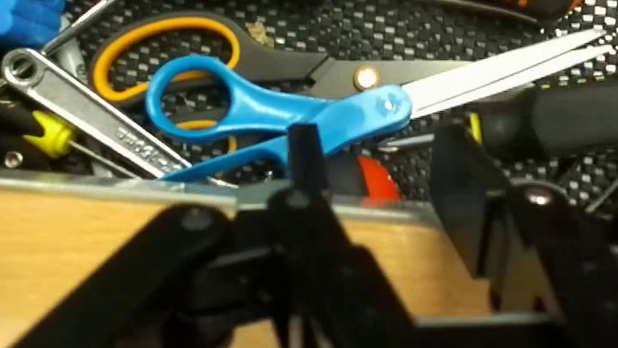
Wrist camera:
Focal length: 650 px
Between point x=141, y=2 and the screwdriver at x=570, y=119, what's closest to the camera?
screwdriver at x=570, y=119
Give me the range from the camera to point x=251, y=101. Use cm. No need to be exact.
25
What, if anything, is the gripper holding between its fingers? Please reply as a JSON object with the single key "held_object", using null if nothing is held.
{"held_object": null}
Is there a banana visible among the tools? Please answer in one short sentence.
No, there is no banana visible among the tools.
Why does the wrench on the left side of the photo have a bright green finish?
The wrench is not green; it has a silver metallic finish.
